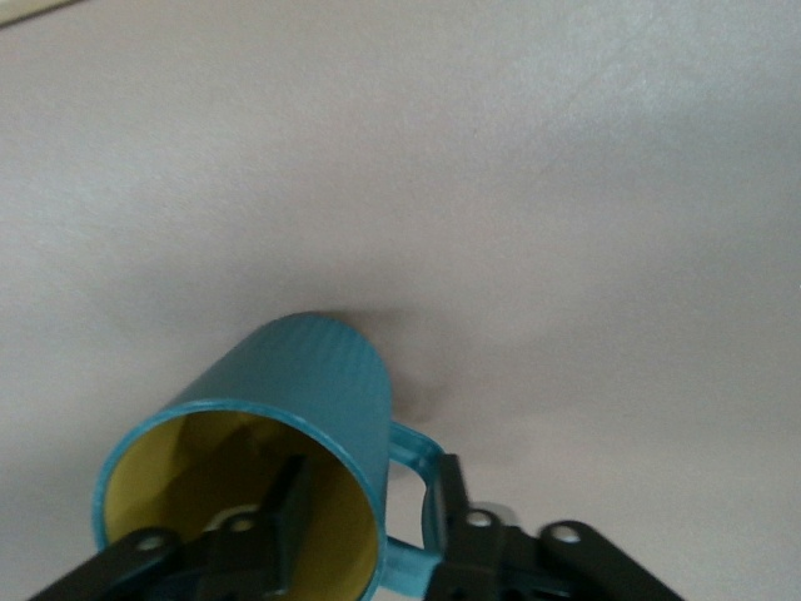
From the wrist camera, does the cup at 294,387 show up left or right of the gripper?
left
